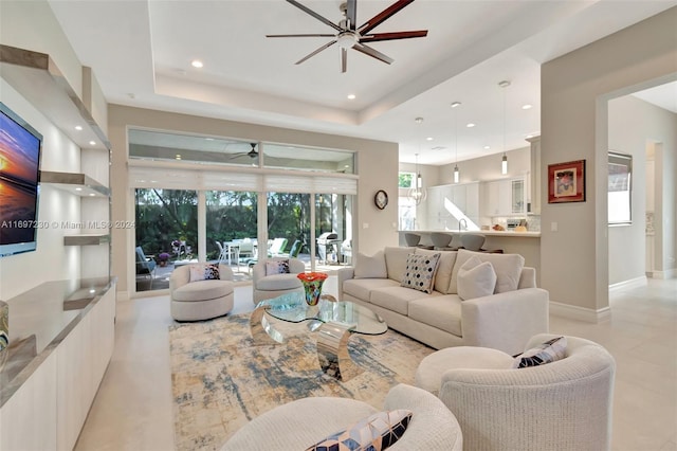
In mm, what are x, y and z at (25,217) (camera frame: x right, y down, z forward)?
(-1955, -50, 1954)

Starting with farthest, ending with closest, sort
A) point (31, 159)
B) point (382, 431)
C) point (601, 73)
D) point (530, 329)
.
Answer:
point (601, 73) → point (530, 329) → point (31, 159) → point (382, 431)

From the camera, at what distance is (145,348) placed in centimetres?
305

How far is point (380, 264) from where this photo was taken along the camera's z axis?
4305 millimetres

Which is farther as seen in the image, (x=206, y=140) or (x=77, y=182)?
(x=206, y=140)

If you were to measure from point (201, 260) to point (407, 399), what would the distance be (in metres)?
5.40

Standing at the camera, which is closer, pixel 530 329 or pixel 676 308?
pixel 530 329

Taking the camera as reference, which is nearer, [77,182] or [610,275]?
[77,182]

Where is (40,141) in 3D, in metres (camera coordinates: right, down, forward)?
(-2.07, -0.58, 2.17)

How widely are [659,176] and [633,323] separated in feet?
13.2

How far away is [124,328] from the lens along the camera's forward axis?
3643 mm

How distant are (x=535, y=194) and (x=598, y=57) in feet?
9.78

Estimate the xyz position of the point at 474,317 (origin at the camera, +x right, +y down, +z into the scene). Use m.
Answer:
(1.05, 0.71, 2.42)

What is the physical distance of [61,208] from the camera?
2.77 metres

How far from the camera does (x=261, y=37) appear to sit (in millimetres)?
3758

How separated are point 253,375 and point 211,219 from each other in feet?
13.1

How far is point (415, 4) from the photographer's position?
3207mm

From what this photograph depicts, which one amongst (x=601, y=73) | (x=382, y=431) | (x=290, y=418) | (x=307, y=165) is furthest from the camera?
(x=307, y=165)

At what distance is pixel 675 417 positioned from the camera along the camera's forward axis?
1917mm

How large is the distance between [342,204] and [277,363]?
505cm

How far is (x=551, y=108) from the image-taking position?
13.2 feet

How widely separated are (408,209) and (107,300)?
31.5 feet

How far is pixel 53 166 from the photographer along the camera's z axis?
255 centimetres
